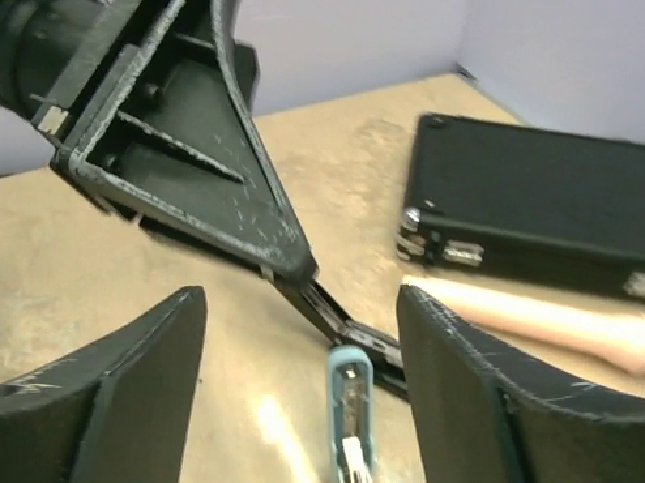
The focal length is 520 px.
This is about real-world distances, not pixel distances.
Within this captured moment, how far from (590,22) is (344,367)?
570 millimetres

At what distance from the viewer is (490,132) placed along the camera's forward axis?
1.970ft

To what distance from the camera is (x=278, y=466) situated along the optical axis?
1.251ft

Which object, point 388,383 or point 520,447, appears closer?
point 520,447

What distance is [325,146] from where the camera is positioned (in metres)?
0.672

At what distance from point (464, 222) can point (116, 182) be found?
38.1 centimetres

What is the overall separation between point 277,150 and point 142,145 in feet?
1.607

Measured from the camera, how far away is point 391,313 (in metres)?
0.486

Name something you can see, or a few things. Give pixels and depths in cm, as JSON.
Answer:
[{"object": "stapler", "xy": [349, 437], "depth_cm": 34.5}]

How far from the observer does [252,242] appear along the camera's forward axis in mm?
174

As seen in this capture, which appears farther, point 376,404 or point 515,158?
point 515,158

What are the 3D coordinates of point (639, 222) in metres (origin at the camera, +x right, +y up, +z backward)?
(0.304, 0.018, -0.500)

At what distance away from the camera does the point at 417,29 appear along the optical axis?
79.9 centimetres

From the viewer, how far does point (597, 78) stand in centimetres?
65.5

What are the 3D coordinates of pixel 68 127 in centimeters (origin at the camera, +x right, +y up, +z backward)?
(-8.4, 3.8, -16.6)

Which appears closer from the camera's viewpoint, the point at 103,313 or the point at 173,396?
the point at 173,396

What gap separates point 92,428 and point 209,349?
391 mm

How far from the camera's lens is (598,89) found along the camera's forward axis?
0.656 m
